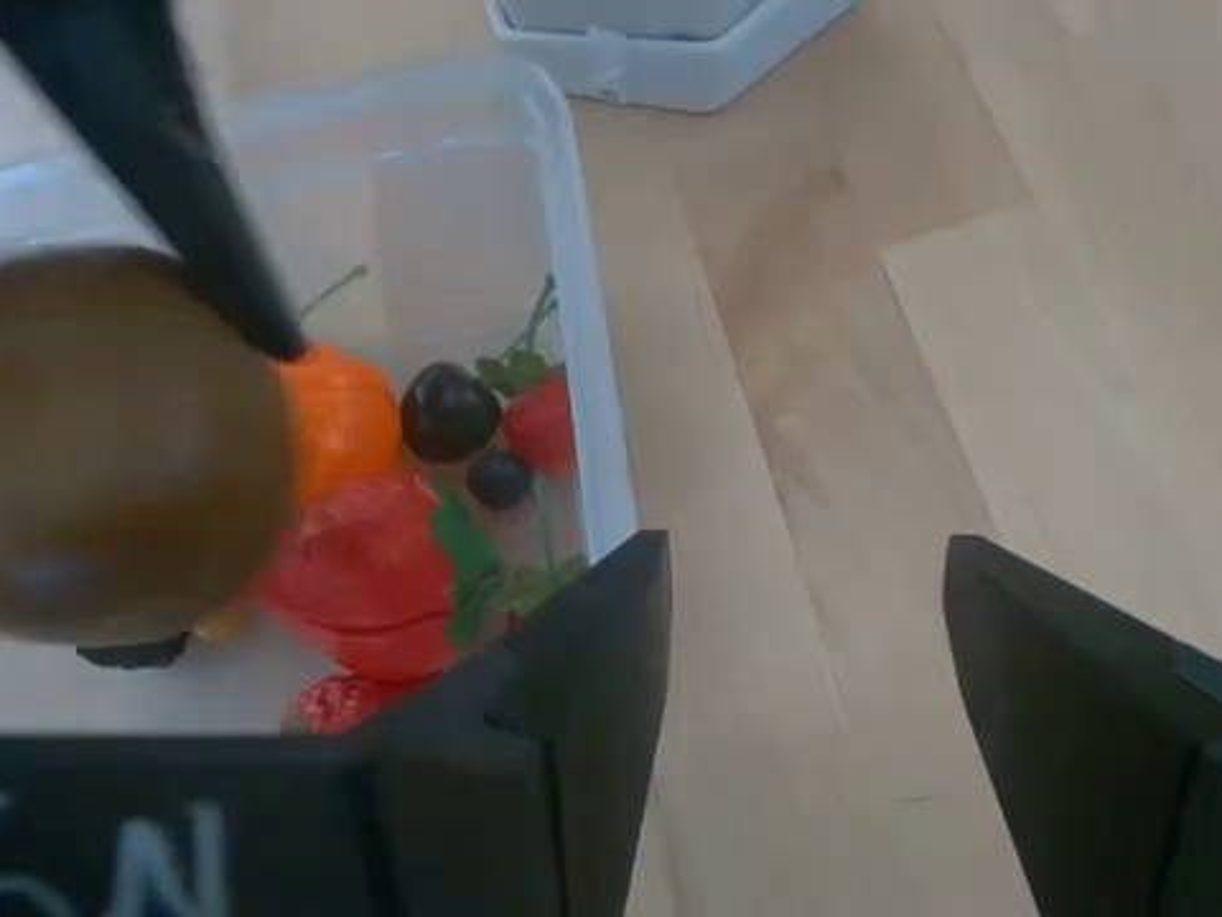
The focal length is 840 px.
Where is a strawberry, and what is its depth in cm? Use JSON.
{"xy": [538, 429], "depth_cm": 19.9}
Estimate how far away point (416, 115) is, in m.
0.180
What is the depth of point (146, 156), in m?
0.115
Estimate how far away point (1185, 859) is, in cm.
6.1
